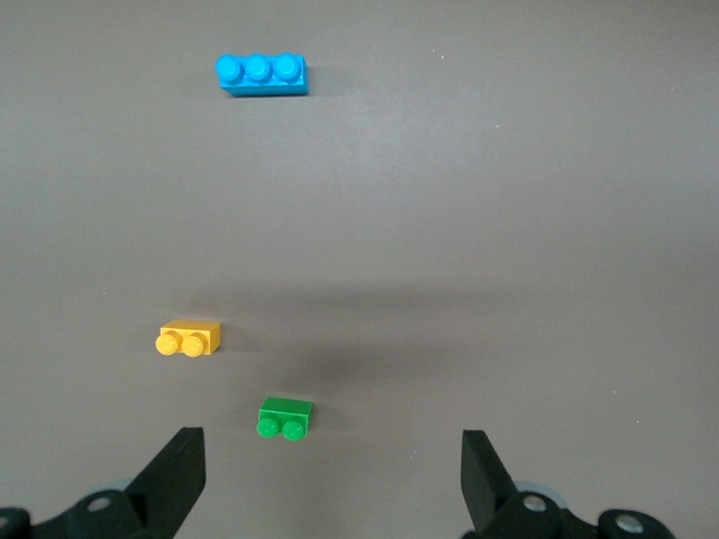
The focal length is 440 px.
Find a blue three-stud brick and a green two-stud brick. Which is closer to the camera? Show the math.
Blue three-stud brick: at (262, 75), depth ≈ 47.1 cm
Green two-stud brick: at (285, 420), depth ≈ 54.4 cm
Comparison: 47.1 < 54.4
Closer: blue three-stud brick
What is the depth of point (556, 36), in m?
0.504
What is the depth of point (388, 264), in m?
0.551
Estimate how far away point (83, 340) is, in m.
0.575
